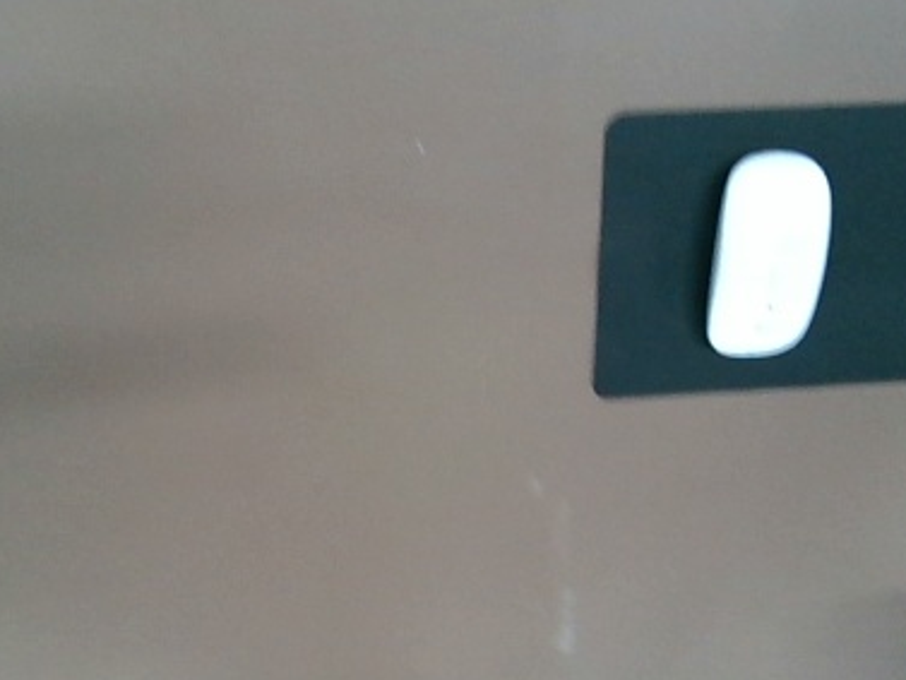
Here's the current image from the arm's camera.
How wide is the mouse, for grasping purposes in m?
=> 0.064 m
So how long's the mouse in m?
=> 0.114 m
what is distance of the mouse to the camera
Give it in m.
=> 0.490 m
